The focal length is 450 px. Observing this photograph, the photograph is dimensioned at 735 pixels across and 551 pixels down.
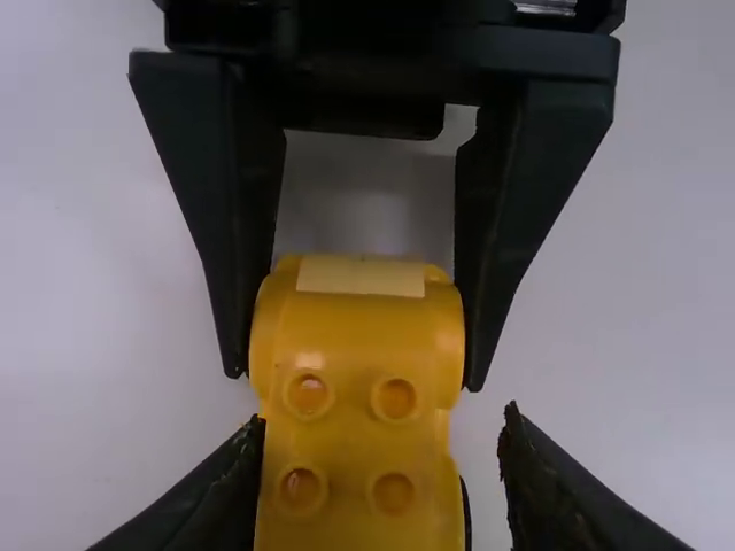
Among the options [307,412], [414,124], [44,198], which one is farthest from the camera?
[44,198]

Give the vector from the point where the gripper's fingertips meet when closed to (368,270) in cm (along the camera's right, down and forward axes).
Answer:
(-0.3, -3.7, 1.0)

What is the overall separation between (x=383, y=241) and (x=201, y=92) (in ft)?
0.261

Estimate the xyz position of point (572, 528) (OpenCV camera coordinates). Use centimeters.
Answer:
(2.9, 3.7, 6.6)

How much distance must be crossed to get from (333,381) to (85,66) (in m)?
0.163

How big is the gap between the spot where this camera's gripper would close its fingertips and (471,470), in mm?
59

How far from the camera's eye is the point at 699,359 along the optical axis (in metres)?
0.154

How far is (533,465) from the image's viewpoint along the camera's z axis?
3.19 inches

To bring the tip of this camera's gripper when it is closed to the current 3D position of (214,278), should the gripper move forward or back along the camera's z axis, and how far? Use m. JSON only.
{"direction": "forward", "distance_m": 0.018}

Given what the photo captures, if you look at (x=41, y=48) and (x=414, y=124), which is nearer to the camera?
(x=414, y=124)

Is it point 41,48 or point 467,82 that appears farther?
point 41,48

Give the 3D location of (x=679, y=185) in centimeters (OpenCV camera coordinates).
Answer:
(11.7, -3.7, 17.2)

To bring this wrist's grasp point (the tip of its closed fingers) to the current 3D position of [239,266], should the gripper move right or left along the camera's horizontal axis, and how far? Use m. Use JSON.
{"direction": "left", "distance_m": 0.035}

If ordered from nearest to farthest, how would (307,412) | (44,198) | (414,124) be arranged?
(307,412) → (414,124) → (44,198)

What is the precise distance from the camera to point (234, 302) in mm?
116

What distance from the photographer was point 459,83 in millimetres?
98

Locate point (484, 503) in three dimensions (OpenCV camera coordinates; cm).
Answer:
(3.3, 6.9, 13.7)

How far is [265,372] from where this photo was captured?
0.098 metres

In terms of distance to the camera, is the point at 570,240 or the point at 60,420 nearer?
the point at 60,420

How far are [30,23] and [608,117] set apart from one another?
0.207 m

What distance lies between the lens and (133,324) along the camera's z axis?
0.144 m

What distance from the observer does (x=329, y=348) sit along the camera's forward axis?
3.59 inches

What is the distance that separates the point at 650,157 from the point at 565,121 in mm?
107

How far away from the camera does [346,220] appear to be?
0.158m

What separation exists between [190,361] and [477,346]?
3.52 inches

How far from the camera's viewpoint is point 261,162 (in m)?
0.112
